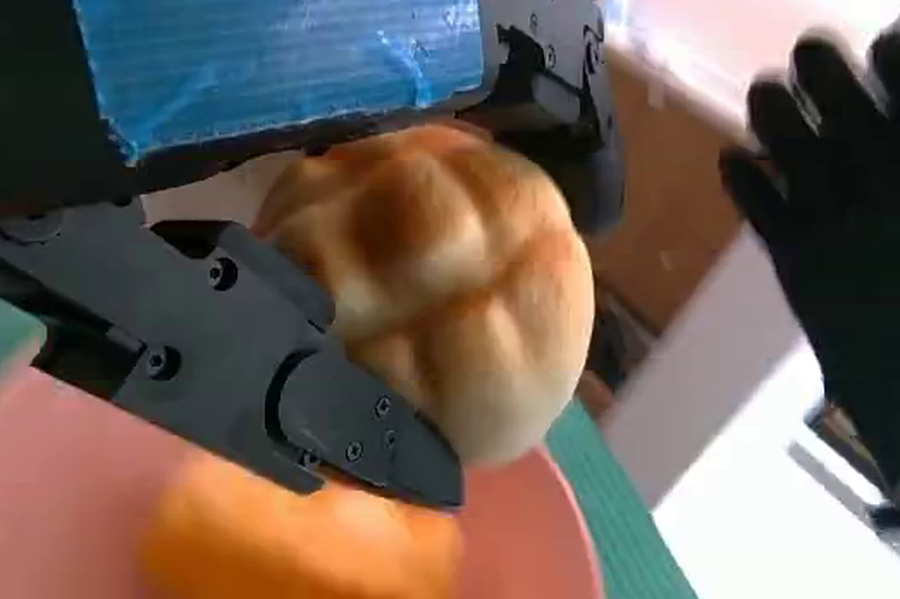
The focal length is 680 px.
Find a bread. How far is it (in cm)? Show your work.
Position in the image: (250, 551)
Endpoints: (152, 525), (450, 591)
Size in pixels = √((450 − 152)² + (591 − 525)²) = 305 px
True size ≈ 10.3 cm
Depth = focal length × true size ÷ size in pixels = 680 × 10.3 ÷ 305 = 23.0 cm
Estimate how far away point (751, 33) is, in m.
1.72
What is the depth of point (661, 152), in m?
1.71
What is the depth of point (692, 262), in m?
1.64
